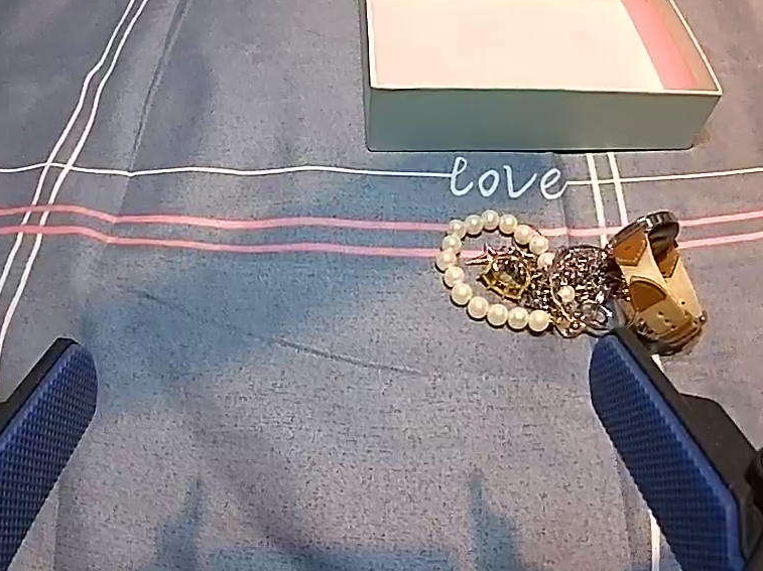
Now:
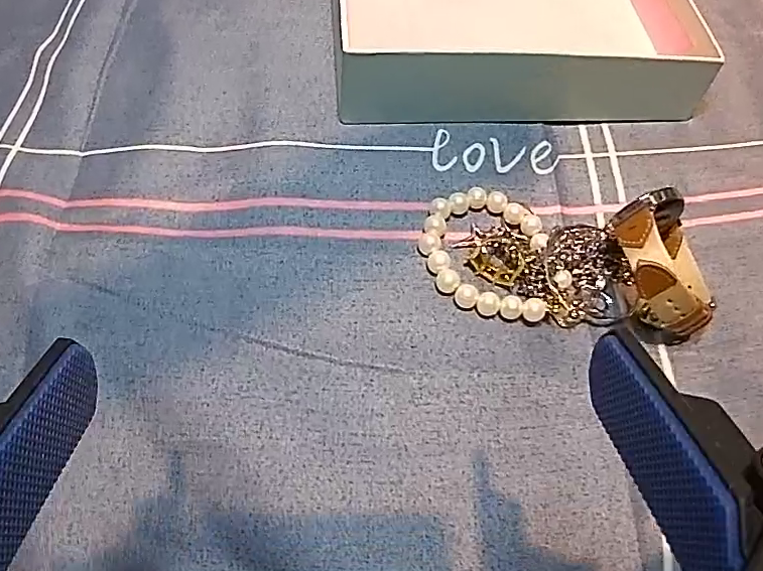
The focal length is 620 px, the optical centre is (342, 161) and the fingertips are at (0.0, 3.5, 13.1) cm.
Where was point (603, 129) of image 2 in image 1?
[608, 157]
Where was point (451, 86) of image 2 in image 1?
[469, 117]
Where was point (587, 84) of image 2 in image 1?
[594, 116]
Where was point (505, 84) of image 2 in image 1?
[519, 116]
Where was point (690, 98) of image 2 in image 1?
[691, 128]
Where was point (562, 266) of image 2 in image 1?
[566, 282]
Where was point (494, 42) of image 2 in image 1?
[510, 77]
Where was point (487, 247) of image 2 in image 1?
[497, 264]
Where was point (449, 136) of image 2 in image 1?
[466, 163]
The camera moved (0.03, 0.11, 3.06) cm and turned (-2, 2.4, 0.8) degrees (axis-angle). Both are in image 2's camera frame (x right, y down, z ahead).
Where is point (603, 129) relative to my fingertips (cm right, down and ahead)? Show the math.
In image 1: (608, 157)
Lens distortion: too large to triangulate
Depth by eye ≈ 30.9 cm
Right of the camera ≈ 13.9 cm
Down from the camera ≈ -1.7 cm
Offset = (right, down, depth) - fingertips = (13.9, -1.7, 30.9) - (0.0, 3.5, 13.1) = (13.9, -5.2, 17.8) cm
Is that point where the fingertips would close? no
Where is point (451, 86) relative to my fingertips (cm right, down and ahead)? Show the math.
In image 1: (469, 117)
Lens distortion: small
Without the rotation = (469, 117) rotated by (2, -2.4, -0.8) degrees = (442, 94)
Disparity in x = 442 - 451 = -9 px, too small to triangulate
Depth by eye ≈ 28.3 cm
Right of the camera = (x - centre x) * depth / focal length = (451 - 342) * 28.3 / 620 = 5.0 cm
Down from the camera = (y - centre y) * depth / focal length = (86 - 161) * 28.3 / 620 = -3.4 cm
Offset = (right, down, depth) - fingertips = (5.0, -3.4, 28.3) - (0.0, 3.5, 13.1) = (5.0, -6.9, 15.2) cm
Is that point where the fingertips would close? no
